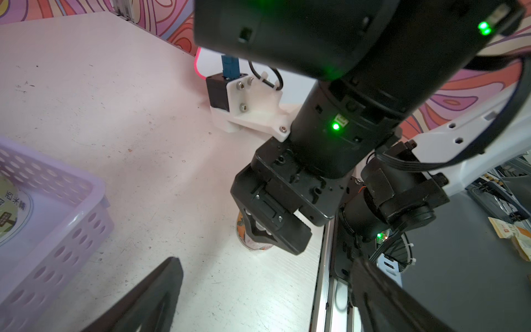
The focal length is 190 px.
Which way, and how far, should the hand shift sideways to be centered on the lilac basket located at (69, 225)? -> 14.5 centimetres to the left.
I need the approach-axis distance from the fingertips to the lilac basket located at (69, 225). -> 4.0 centimetres.
